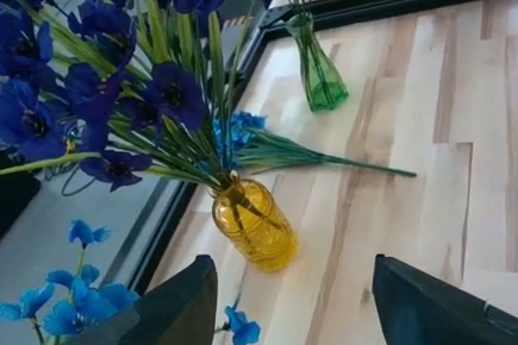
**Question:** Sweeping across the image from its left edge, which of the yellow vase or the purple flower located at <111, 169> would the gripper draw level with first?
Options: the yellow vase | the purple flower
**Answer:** the purple flower

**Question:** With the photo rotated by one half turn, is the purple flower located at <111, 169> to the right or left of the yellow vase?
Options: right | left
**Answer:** right

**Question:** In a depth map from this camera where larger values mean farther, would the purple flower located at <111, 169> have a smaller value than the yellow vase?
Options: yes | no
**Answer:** yes

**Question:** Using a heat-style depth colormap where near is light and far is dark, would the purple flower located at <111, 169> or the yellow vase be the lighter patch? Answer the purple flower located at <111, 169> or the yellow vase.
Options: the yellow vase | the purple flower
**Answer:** the purple flower

